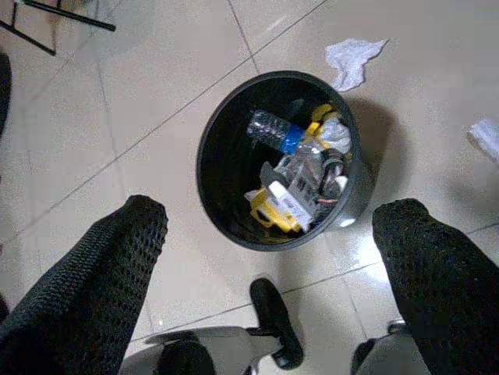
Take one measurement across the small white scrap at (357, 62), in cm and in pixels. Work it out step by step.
True size ~ 9.6 cm
Edges: (357, 39), (357, 86)
Size in pixels = 86 - 39 = 47 px
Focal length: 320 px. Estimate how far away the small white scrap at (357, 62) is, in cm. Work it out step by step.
Distance from the camera = focal length * true size / size in pixels = 320 * 9.6 / 47 = 65.4 cm
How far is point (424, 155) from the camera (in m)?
0.56
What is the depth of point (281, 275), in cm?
67.7
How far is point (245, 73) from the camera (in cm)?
79.4
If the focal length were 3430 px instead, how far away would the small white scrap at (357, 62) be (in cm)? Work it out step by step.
Distance from the camera = focal length * true size / size in pixels = 3430 * 9.6 / 47 = 700.6 cm
